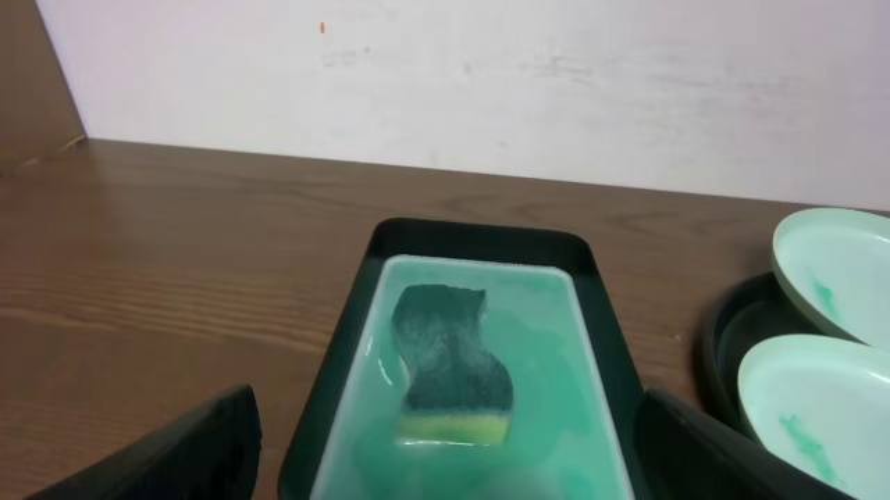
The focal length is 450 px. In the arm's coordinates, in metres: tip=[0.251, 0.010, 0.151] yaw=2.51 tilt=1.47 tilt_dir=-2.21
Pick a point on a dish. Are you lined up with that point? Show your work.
Dish: at (828, 396)
Going straight down, the gripper lands: below the picture
Offset right in the picture: about 0.274 m
Offset up in the picture: about 0.146 m
Picture right, in the arm's axes = (cos(yaw), sin(yaw)) = (cos(2.51), sin(2.51)) = (-0.807, 0.590)
Picture up, in the arm's axes = (-sin(yaw), cos(yaw)) = (-0.590, -0.807)
Move = offset right * picture right + offset up * picture up = 0.274 * (-0.807, 0.590) + 0.146 * (-0.590, -0.807) = (-0.307, 0.044) m
Target = tip + move = (0.251, 0.010) + (-0.307, 0.044) = (-0.056, 0.054) m
Length of the move = sqrt((-0.307)^2 + 0.044^2) = 0.310 m
Lined up (within 0.02 m)? 0.310 >= 0.02, so no
